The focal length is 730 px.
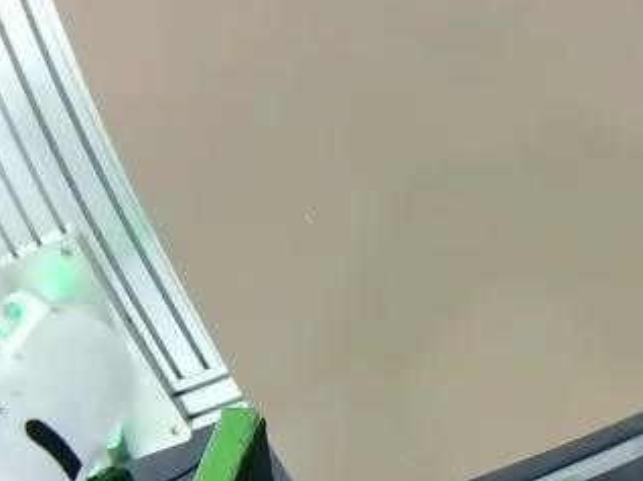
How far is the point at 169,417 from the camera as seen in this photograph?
0.716 metres

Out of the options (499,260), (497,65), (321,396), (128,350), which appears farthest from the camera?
(128,350)

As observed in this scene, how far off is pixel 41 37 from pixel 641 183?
50.7cm

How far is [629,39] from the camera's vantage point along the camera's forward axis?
46.2 centimetres

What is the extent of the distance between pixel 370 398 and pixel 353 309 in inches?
3.13

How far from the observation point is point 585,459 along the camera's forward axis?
169.8 centimetres

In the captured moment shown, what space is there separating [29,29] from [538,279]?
47.3cm

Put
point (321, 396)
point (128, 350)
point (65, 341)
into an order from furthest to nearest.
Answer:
point (128, 350) → point (65, 341) → point (321, 396)

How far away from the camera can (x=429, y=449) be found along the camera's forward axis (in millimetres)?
586

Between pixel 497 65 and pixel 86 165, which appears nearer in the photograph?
pixel 497 65

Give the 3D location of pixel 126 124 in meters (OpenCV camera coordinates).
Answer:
(-0.133, -0.077, 0.484)

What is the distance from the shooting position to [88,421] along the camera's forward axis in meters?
0.605

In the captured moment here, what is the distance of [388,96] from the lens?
0.479 m

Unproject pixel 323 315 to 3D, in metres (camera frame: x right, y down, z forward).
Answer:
(0.001, 0.055, 0.539)

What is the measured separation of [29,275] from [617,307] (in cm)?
52.5

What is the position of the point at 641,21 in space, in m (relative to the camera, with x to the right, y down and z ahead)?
(0.216, -0.153, 0.457)

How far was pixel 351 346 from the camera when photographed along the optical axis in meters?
0.549

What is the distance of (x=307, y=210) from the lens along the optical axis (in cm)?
50.8

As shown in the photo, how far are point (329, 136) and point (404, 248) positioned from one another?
0.318 feet

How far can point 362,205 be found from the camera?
19.99 inches

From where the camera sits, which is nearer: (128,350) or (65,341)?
(65,341)

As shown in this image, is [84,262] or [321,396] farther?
[84,262]

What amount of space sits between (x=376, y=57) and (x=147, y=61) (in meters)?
0.151
